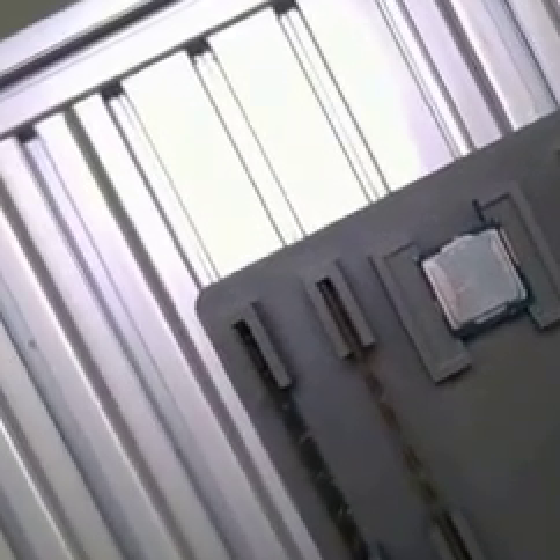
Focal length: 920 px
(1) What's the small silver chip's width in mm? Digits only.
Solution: 34
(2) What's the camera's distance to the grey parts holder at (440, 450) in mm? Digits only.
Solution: 372
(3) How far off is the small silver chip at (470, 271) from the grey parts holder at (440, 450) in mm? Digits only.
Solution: 73
